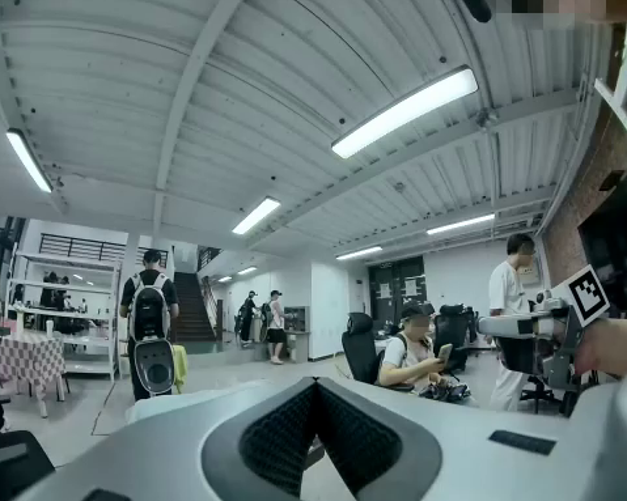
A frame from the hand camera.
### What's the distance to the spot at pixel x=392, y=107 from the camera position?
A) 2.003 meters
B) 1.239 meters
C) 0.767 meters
B

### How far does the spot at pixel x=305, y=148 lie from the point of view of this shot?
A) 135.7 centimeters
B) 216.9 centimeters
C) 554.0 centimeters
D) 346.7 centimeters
B

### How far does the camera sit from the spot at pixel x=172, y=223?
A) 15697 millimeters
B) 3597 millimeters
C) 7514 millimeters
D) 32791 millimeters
B

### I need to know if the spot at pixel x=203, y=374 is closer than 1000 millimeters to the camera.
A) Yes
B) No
B

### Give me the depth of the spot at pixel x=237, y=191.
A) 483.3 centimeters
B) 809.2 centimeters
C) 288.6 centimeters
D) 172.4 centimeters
C

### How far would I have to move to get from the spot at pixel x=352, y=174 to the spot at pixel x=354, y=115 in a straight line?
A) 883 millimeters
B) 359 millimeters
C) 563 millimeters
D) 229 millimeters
A

